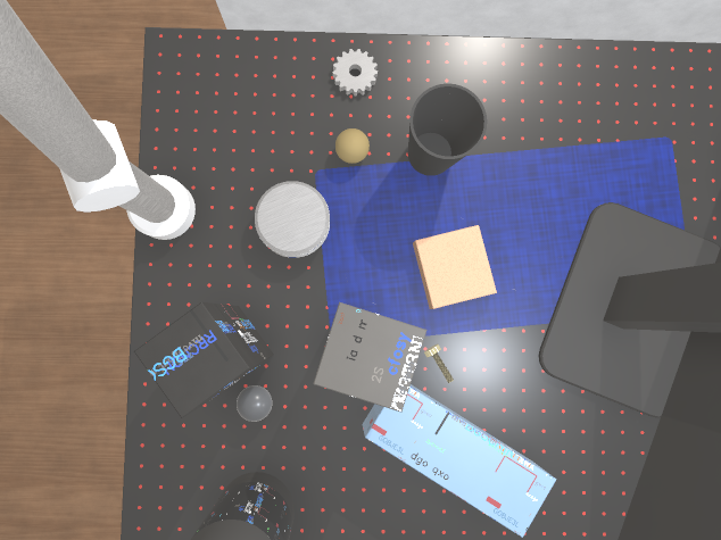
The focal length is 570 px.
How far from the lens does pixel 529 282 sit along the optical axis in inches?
26.93

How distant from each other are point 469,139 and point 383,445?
337mm

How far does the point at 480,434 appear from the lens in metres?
0.59

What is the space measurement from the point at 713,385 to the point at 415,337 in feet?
0.84

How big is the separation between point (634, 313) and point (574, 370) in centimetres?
10.0

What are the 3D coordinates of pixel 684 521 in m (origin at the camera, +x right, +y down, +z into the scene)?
(0.255, 0.198, 0.457)

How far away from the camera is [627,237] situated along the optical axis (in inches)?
26.88

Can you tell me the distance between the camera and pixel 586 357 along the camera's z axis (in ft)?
2.19

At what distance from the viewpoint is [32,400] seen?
1.30 meters

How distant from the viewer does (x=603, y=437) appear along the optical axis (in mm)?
673

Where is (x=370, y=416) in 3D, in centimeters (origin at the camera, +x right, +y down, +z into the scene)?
(1.1, 16.4, 64.1)

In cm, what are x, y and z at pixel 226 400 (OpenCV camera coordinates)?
(-15.5, 15.1, 66.0)

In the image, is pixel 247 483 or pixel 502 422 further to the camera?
pixel 502 422

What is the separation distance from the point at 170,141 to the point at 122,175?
0.23 meters

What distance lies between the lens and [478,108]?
587 millimetres

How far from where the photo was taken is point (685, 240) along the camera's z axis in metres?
0.69

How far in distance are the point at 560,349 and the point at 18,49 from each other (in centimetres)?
59.2

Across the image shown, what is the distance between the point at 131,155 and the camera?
1357 millimetres

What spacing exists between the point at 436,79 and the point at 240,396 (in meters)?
0.44
